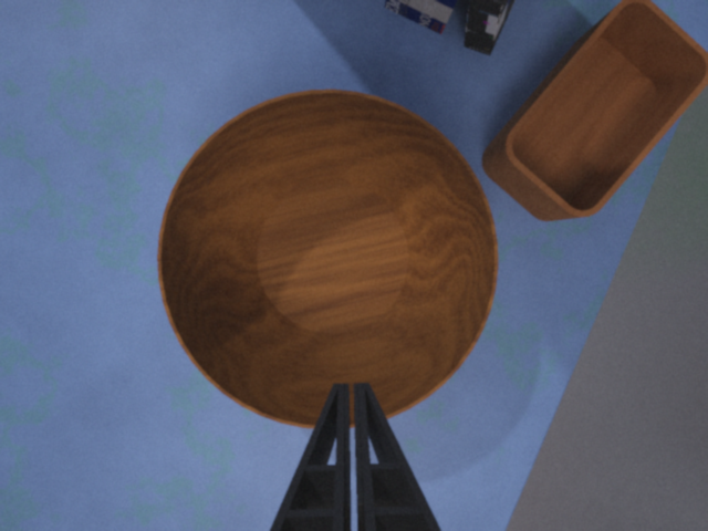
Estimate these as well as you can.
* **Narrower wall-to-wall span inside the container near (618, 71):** 0.060 m
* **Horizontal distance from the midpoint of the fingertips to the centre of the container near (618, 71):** 0.185 m
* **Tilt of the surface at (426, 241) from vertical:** 40°
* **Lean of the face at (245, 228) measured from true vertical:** 43°
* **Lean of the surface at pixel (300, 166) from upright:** 40°
